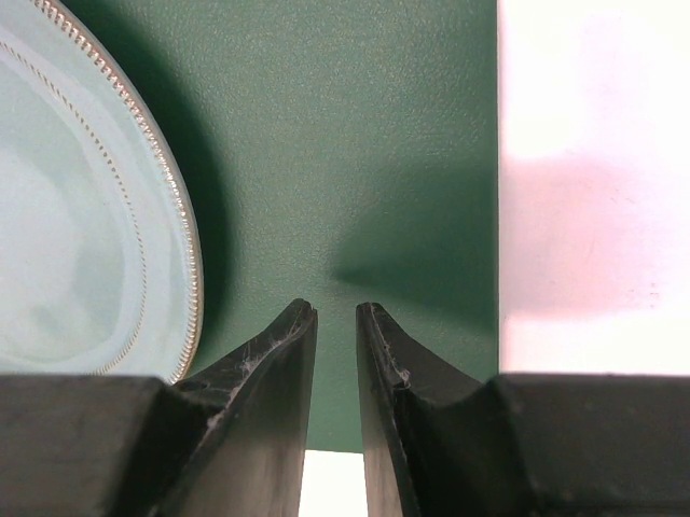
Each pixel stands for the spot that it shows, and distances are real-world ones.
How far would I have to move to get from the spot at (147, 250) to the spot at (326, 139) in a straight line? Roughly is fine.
9 cm
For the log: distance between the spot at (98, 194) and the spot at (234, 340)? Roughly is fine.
8 cm
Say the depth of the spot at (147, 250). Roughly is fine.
17 cm
